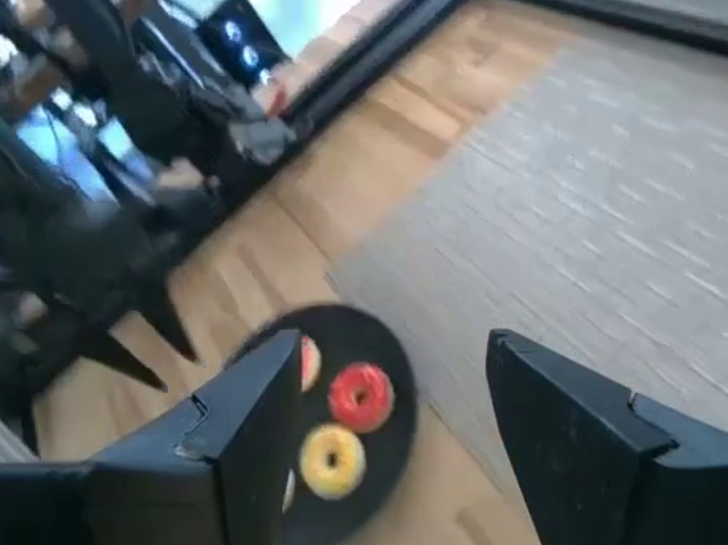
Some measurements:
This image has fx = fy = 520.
The 3D distance between pixel (549, 365) and pixel (395, 194) comes to 423 mm.
Weighing pixel (395, 194) against pixel (409, 354) for camera distance, the nearer is pixel (409, 354).
Along the camera's viewing axis, pixel (549, 365) is 87 mm out.
As far as I can tell, pixel (592, 67) is 472 mm from the camera.
In this image, the depth of pixel (102, 395) is roughly 543 mm.
The camera sees pixel (172, 214) at a depth of 618 mm.
The distance between the camera and pixel (86, 439) comes out to 519 mm.
